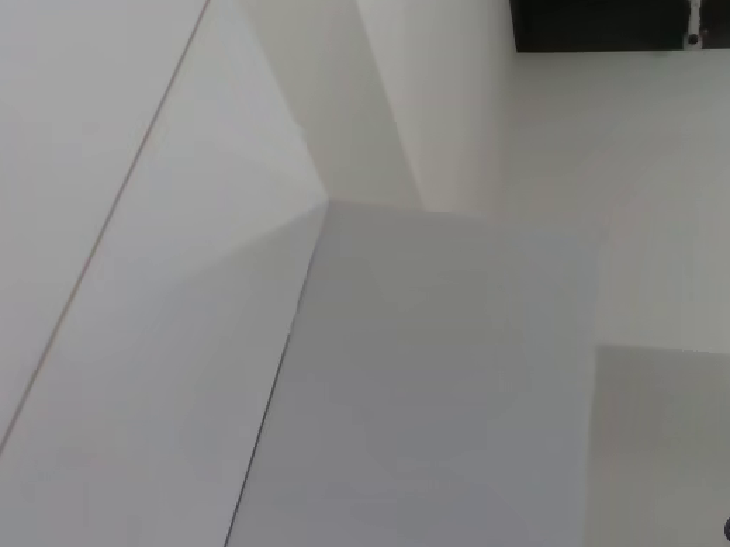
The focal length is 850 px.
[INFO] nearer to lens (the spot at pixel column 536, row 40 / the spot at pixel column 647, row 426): spot at pixel column 647, row 426
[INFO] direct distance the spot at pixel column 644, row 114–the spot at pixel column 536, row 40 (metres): 0.4
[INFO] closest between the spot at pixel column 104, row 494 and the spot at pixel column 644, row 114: spot at pixel column 104, row 494
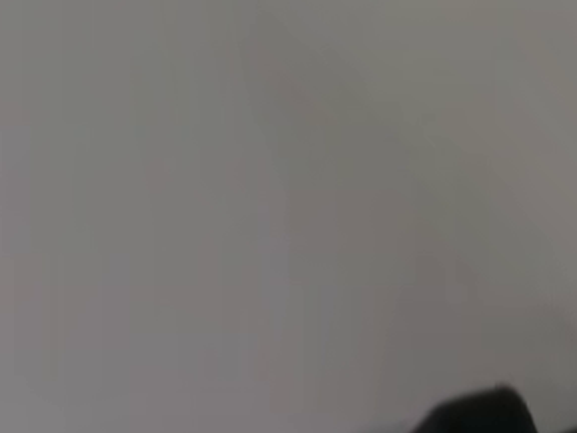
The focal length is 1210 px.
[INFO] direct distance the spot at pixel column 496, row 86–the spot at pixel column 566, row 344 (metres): 0.1
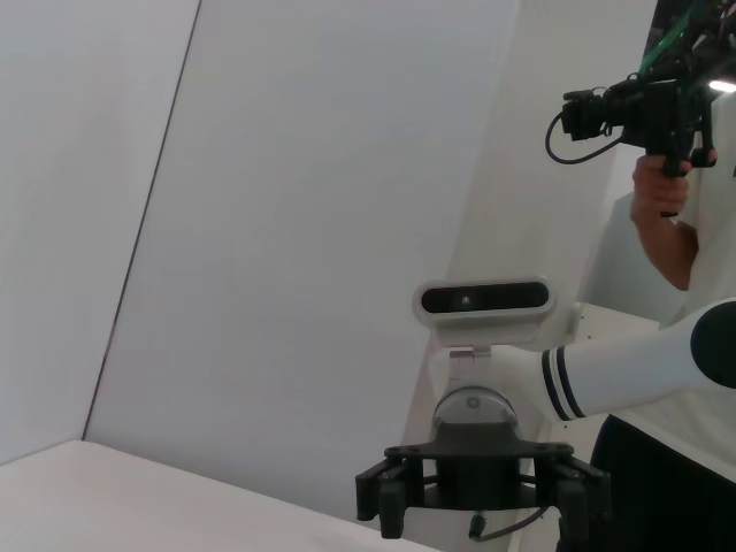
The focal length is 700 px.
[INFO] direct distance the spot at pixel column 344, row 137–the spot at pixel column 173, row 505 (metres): 0.5
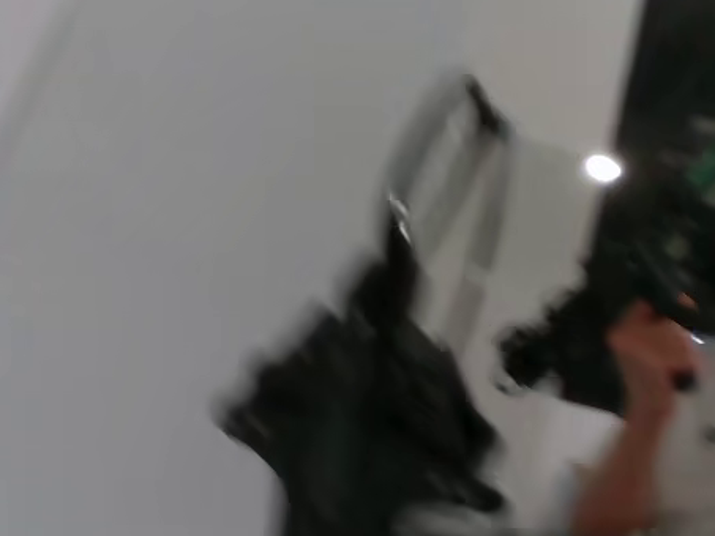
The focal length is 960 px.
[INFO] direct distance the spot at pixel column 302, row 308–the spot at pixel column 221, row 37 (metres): 0.3
